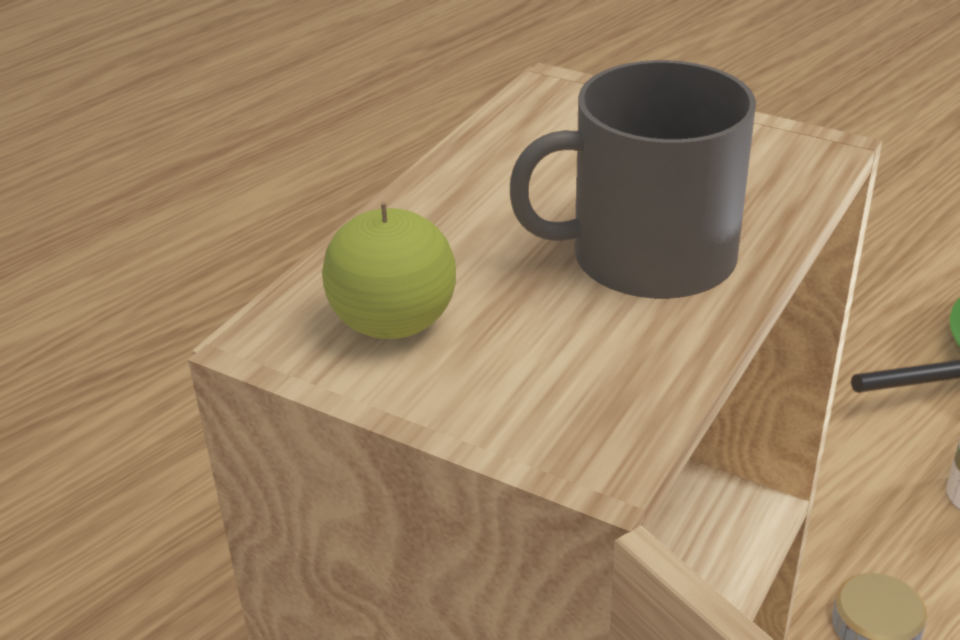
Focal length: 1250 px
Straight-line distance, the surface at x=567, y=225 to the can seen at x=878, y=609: 0.721 meters.
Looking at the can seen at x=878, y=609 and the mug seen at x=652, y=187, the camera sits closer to the mug.
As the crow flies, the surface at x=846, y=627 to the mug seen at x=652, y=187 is 0.740 meters.
